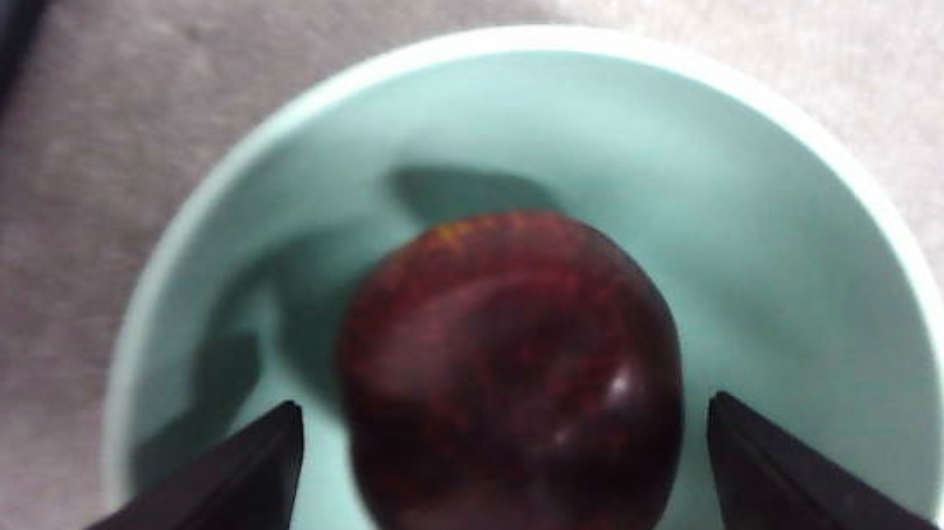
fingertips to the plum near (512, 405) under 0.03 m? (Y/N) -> Y
